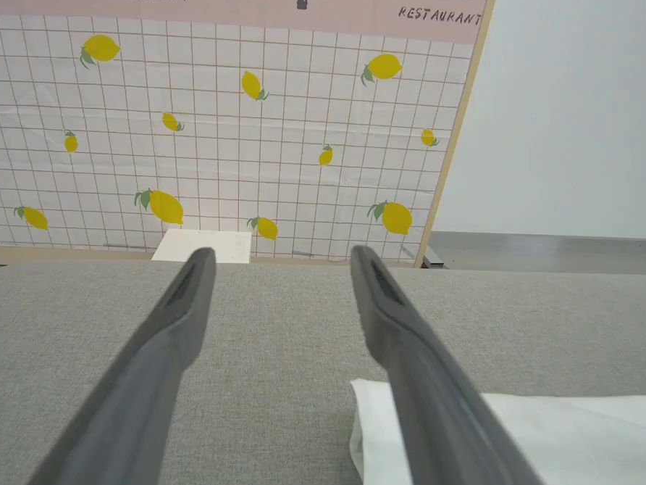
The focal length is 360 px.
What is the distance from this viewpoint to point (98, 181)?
807 millimetres

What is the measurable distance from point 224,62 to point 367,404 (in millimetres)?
729

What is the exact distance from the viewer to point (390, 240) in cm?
101.2

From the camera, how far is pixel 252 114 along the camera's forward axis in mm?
789

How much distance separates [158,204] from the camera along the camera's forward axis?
2.827 ft

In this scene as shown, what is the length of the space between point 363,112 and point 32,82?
0.74 meters

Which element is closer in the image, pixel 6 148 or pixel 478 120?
pixel 6 148

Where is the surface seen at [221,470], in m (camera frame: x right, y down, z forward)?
(-0.060, 0.137, 0.207)

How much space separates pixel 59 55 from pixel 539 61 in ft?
3.88

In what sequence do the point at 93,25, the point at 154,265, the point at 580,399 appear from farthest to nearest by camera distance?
the point at 93,25, the point at 154,265, the point at 580,399

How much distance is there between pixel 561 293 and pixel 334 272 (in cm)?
25.8

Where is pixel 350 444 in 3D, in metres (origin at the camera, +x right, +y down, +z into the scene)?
(0.017, 0.131, 0.236)

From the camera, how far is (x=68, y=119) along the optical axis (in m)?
0.72

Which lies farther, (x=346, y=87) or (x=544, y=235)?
(x=544, y=235)

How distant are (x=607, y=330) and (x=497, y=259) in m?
0.95

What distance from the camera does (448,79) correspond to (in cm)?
82.2

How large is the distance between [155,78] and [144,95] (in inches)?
1.79

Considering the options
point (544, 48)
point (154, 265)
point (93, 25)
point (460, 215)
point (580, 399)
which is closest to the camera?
point (580, 399)

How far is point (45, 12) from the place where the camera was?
615mm

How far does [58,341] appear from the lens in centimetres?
27.1

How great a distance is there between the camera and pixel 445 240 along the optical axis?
1279 millimetres

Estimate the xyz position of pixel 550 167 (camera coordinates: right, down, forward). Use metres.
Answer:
(0.687, -0.231, 1.174)

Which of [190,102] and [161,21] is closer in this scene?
[161,21]
